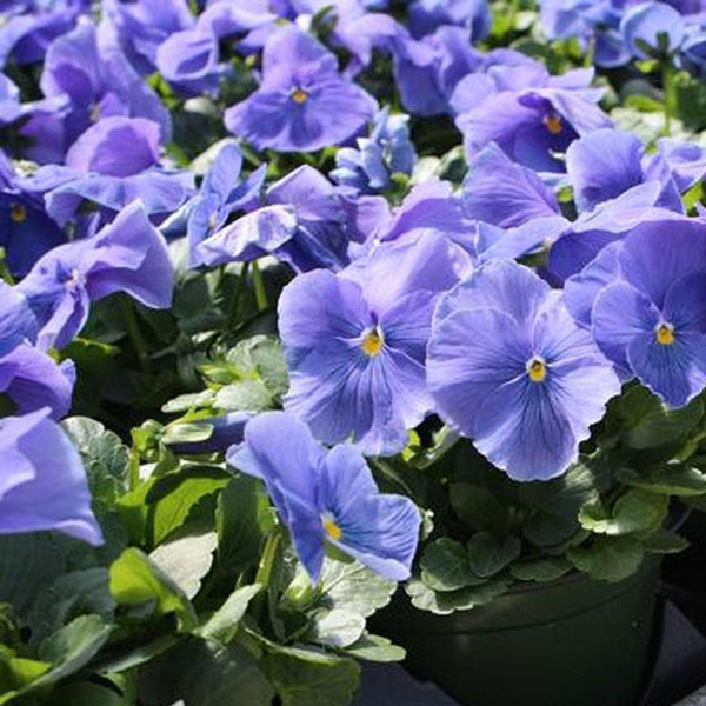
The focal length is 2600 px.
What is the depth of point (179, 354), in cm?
94.2
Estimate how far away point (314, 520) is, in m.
0.738
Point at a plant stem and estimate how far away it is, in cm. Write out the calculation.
Location: (668, 93)
Endpoints: (667, 57), (668, 134)
Apparent size = √((668 − 667)² + (134 − 57)²) = 77 px
Real size ≈ 3.4 cm
Depth = focal length × real size ÷ apparent size = 2600 × 3.4 ÷ 77 = 114.8 cm
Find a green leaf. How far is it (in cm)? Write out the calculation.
Location: (204, 677)
Endpoints: (139, 677), (267, 680)
Apparent size = √((267 − 139)² + (680 − 677)²) = 128 px
Real size ≈ 3.7 cm
Depth = focal length × real size ÷ apparent size = 2600 × 3.7 ÷ 128 = 75.2 cm
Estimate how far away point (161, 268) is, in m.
0.911
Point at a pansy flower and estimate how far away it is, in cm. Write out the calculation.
Location: (517, 371)
Endpoints: (472, 274), (564, 470)
Apparent size = √((564 − 472)² + (470 − 274)²) = 217 px
Real size ≈ 6.6 cm
Depth = focal length × real size ÷ apparent size = 2600 × 6.6 ÷ 217 = 79.1 cm
